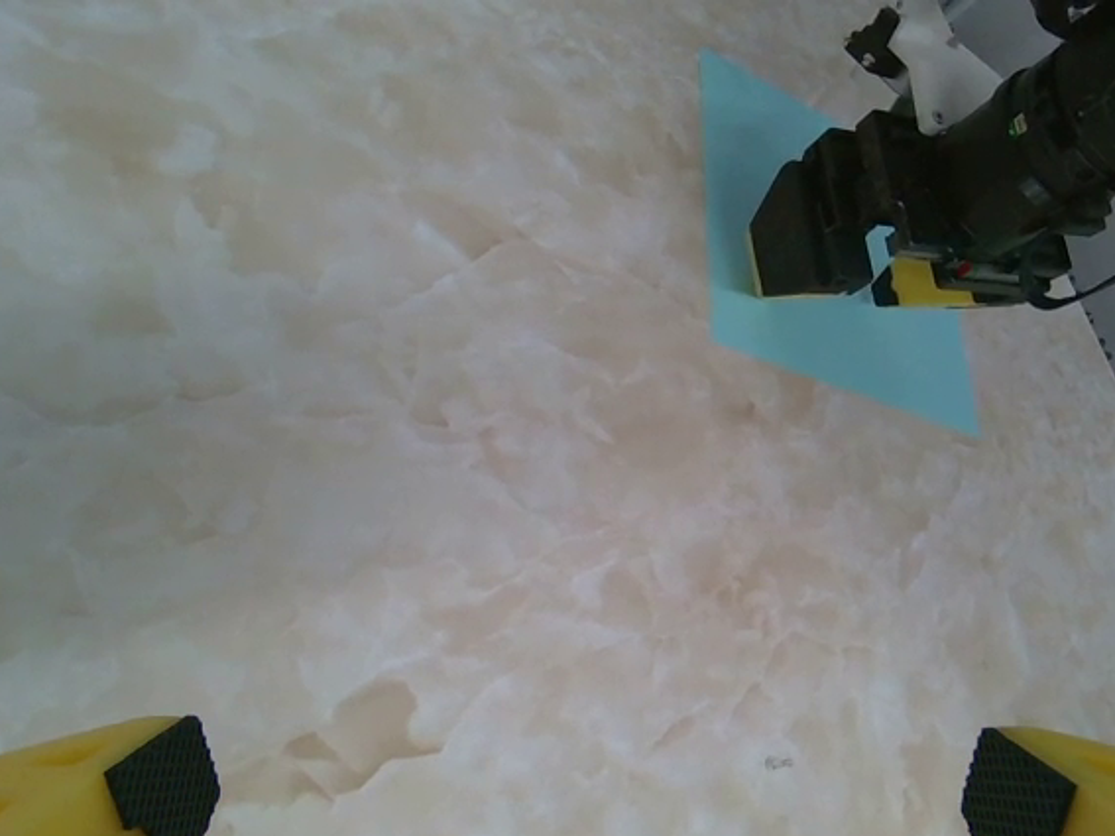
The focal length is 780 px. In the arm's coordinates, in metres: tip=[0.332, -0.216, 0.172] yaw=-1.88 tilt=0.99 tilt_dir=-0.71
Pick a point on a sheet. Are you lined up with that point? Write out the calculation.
Sheet: at (832, 345)
Spot straight below the gripper: (302, 794)
Offset right in the picture ≈ 0.235 m
Offset up in the picture ≈ 0.225 m
Picture right, in the arm's axes = (cos(yaw), sin(yaw)) = (cos(-1.88), sin(-1.88)) = (-0.304, -0.953)
Picture up, in the arm's axes = (-sin(yaw), cos(yaw)) = (0.953, -0.304)
Move = offset right × picture right + offset up × picture up = 0.235 × (-0.304, -0.953) + 0.225 × (0.953, -0.304) = (0.143, -0.292) m
Goal = tip + move = (0.332, -0.216) + (0.143, -0.292) = (0.475, -0.508) m
Length of the move = √(0.143² + (-0.292)²) = 0.325 m
Lined up (within 0.02 m)? 0.325 ≥ 0.02, so no
